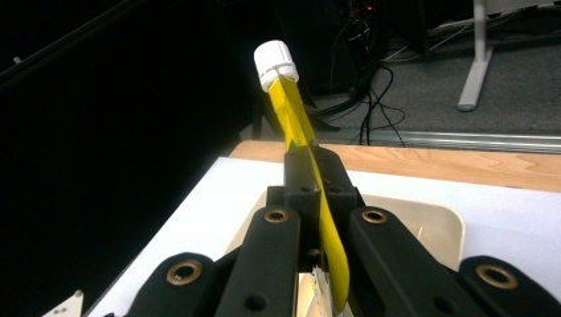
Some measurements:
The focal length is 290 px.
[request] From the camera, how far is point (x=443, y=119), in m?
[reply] approximately 1.295m
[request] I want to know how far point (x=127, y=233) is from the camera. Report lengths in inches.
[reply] approximately 40.5in
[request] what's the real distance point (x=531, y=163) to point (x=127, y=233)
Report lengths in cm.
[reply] approximately 112.6cm
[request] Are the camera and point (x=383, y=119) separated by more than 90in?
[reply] no
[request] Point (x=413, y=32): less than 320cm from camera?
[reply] yes
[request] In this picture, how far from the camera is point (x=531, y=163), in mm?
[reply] approximately 367mm
